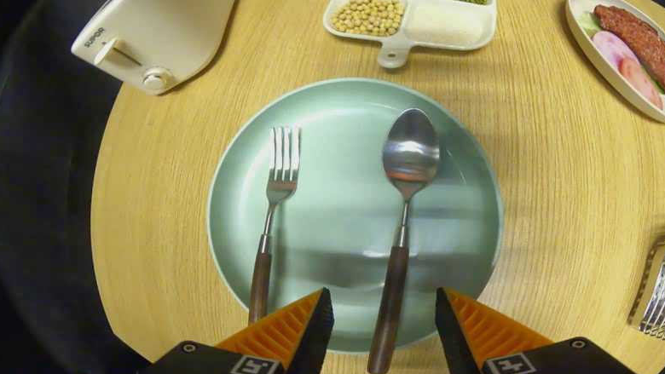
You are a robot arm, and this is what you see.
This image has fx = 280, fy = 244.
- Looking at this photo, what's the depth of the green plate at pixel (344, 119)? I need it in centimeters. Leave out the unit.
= 20.8
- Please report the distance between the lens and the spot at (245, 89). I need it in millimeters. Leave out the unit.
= 259
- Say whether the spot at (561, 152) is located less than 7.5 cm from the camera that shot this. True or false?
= false
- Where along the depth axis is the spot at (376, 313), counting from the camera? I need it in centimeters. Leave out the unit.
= 18.3
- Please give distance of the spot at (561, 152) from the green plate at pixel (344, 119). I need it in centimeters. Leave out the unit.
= 17.5
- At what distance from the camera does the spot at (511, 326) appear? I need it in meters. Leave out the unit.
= 0.083
